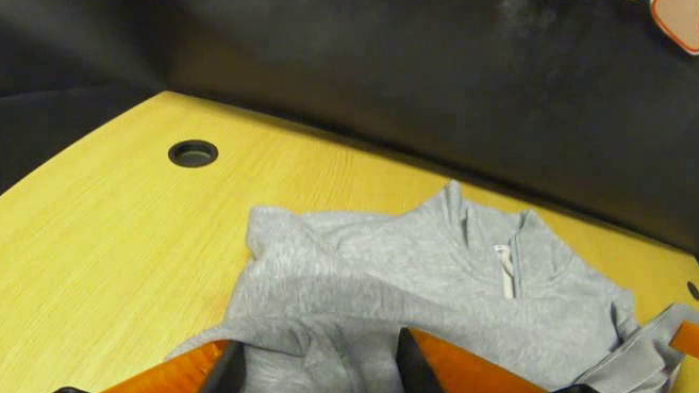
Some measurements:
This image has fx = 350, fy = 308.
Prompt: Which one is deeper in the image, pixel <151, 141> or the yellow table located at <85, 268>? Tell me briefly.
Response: Pixel <151, 141> is the farther one.

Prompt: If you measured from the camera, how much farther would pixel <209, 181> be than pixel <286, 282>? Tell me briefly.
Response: by 98 millimetres

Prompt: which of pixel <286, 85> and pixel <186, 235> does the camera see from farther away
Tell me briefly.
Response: I think pixel <286, 85>.

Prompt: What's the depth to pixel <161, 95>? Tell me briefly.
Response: Roughly 398 millimetres from the viewpoint.

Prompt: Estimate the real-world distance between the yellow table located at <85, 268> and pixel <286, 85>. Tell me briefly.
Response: They're about 305 millimetres apart.

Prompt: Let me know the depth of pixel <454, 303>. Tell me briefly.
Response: Somewhere near 241 millimetres.

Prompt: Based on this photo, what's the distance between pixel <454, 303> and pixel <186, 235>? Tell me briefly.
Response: About 210 millimetres.

